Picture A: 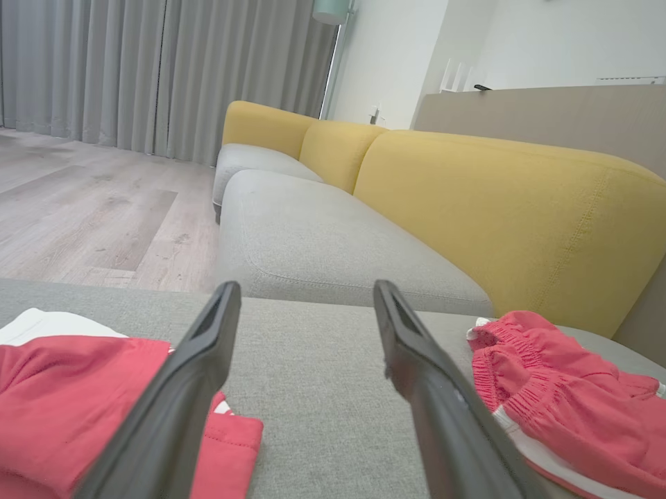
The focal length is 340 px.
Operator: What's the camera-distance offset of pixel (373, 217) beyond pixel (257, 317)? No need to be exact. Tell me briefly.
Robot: That's about 0.78 m.
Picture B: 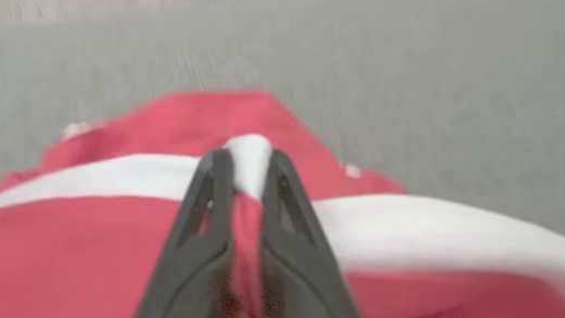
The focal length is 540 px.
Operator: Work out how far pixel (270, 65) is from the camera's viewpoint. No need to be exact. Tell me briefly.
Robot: Looks like 0.29 m.
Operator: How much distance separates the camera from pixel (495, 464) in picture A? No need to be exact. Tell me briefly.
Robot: 0.06 m, roughly.
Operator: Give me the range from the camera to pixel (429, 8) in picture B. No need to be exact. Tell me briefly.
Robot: About 0.33 m from the camera.
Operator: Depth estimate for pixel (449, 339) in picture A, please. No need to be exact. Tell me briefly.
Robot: Its depth is about 0.41 m.
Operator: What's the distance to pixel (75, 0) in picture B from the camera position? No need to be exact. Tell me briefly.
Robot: Looks like 0.85 m.
